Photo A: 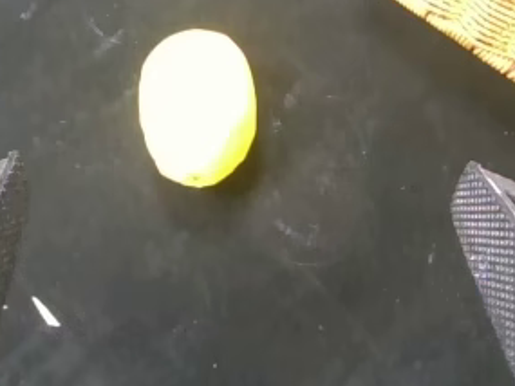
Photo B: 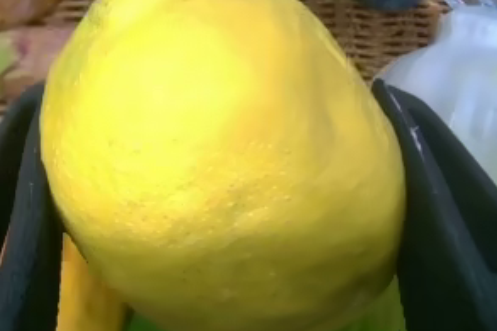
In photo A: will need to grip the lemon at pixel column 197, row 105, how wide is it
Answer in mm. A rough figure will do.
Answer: Roughly 61 millimetres.
